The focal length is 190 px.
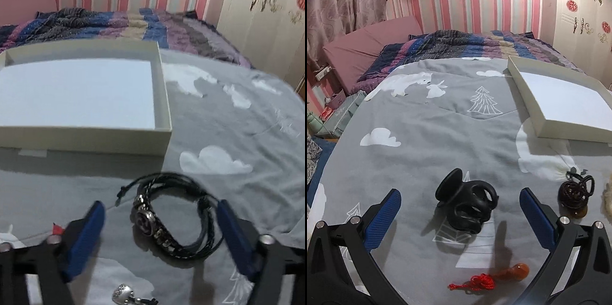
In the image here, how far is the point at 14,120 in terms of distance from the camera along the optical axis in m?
0.186

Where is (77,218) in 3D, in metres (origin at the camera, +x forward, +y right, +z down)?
(0.131, -0.058, 0.051)

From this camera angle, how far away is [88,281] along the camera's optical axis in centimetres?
10.2

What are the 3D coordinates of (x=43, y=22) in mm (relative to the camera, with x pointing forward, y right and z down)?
(1129, -970, -1136)

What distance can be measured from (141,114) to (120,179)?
0.293 feet

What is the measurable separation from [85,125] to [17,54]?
0.923ft

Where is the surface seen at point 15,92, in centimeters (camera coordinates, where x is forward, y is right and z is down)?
(22.2, -21.3, -9.3)

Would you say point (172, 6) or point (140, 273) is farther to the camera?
point (172, 6)

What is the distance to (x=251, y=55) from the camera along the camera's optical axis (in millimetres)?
1916

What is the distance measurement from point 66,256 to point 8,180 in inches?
5.07

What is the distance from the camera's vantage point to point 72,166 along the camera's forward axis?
16.0 cm

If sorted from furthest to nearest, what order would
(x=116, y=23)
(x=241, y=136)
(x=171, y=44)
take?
1. (x=116, y=23)
2. (x=171, y=44)
3. (x=241, y=136)

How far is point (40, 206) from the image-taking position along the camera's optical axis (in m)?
0.131

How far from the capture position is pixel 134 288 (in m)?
0.103

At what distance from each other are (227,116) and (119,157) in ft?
0.508

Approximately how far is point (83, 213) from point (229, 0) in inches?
91.73

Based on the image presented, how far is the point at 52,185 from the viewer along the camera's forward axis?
0.145m

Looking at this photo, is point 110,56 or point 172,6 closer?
point 110,56

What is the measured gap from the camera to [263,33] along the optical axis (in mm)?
1644

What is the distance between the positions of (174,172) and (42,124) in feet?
0.514

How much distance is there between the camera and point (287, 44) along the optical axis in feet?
5.470

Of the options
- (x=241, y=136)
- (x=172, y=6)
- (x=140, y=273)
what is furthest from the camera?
(x=172, y=6)

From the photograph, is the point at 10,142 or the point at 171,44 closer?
the point at 10,142
